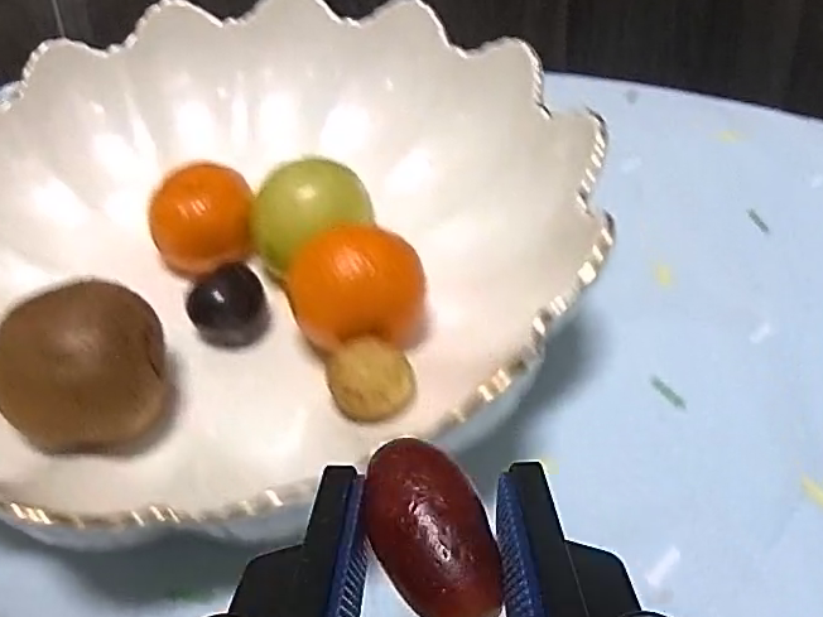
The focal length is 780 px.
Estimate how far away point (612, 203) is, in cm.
34.6
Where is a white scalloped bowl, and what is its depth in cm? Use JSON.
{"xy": [28, 192], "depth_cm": 31.9}
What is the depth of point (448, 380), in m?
0.25
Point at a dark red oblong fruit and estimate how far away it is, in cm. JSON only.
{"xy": [428, 533], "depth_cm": 11.1}
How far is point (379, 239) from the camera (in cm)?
25.3
